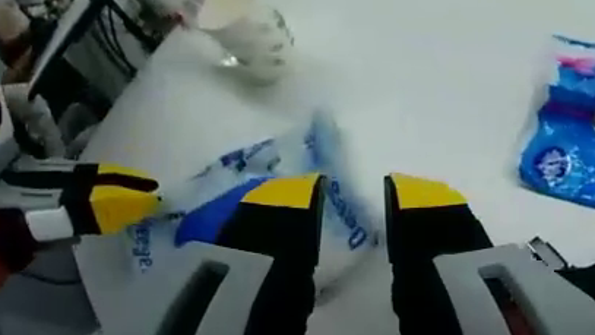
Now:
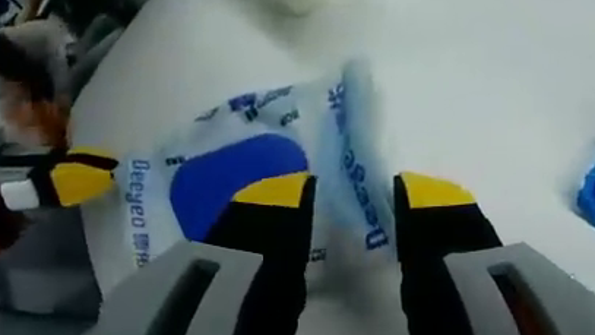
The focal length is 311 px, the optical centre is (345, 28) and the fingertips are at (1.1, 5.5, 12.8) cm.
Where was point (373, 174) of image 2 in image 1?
[350, 194]
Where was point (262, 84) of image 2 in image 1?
[247, 140]
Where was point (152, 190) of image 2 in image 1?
[158, 243]
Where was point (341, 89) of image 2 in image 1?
[312, 134]
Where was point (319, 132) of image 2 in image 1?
[299, 170]
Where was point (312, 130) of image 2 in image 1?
[293, 170]
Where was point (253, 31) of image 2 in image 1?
[232, 100]
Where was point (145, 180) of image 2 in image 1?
[150, 235]
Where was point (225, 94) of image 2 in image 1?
[215, 154]
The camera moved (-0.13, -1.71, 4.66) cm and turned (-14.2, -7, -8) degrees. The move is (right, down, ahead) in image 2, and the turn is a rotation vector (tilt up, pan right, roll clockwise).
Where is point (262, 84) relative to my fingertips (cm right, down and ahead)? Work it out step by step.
In image 1: (247, 140)
Lens distortion: too large to triangulate
Depth: about 21.5 cm
Right of the camera: about -6.0 cm
Down from the camera: about 4.0 cm
Offset = (right, down, depth) - fingertips = (-6.0, 4.0, 21.5) - (1.1, 5.5, 12.8) = (-7.1, -1.5, 8.7) cm
Between the fingers? no
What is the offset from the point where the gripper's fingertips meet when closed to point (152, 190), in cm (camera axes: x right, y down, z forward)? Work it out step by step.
In image 1: (158, 243)
Lens distortion: too large to triangulate
Depth: about 17.4 cm
Right of the camera: about -14.3 cm
Down from the camera: about 12.1 cm
Offset = (right, down, depth) - fingertips = (-14.3, 12.1, 17.4) - (1.1, 5.5, 12.8) = (-15.4, 6.6, 4.6) cm
Between the fingers? no
